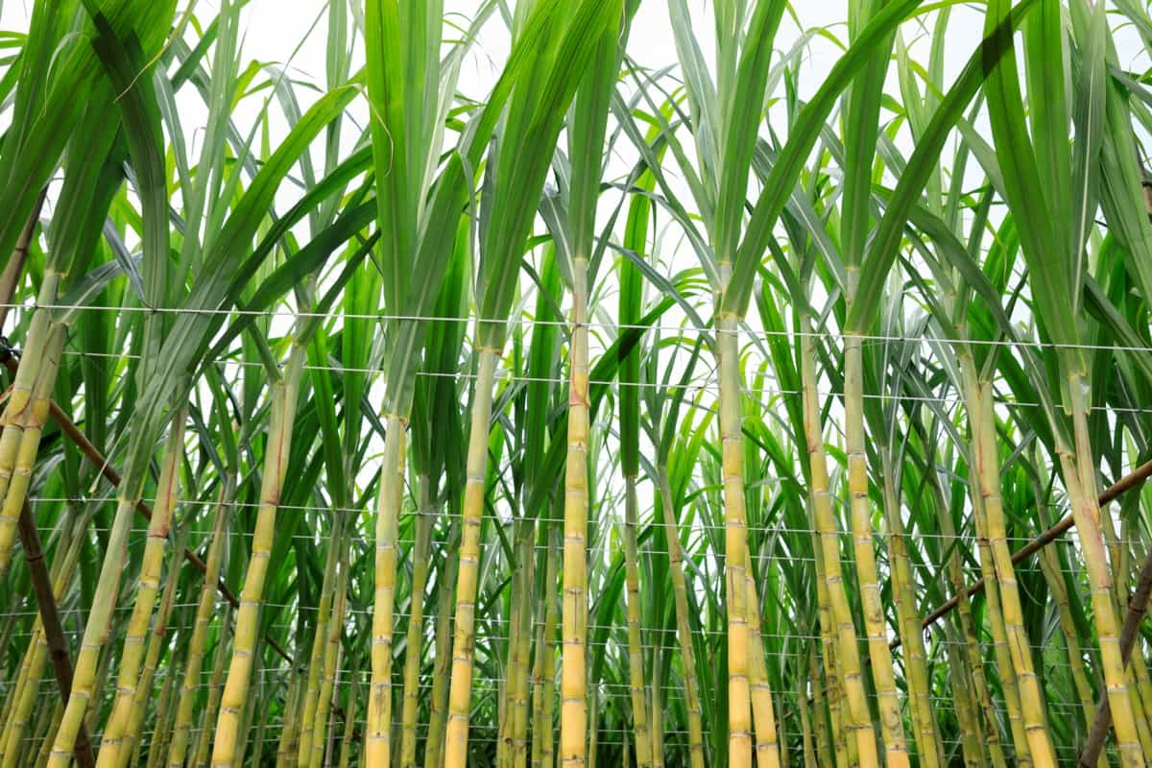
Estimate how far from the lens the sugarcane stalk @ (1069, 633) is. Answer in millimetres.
3349 mm.
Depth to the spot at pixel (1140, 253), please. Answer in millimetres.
2773 mm.
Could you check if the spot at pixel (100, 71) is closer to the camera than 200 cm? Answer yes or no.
No.
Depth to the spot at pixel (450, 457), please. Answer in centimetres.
331.3 cm.
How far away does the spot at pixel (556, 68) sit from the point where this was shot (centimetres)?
259.4 cm.
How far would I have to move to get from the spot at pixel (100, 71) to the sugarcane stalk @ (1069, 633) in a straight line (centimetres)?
256.1 cm.
